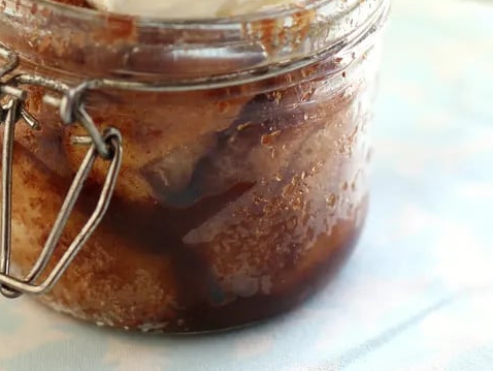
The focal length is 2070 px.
Between the glass jar seen at (165,135) and the jar rim seen at (156,24), what's the distance? Answer in inches. A rough figure will do. Reply in plain English. Just about 1 in.
Say the depth of the metal clasp on jar seen at (5,129). Answer in inches. A rough figure will do. Reply in plain English. The depth is 17 in.
How far off is the jar rim seen at (156,24) from whoever took this picture? Answer in inches. A rough figure will do. Reply in plain English. The camera is 16 in from the jar rim seen at (156,24).
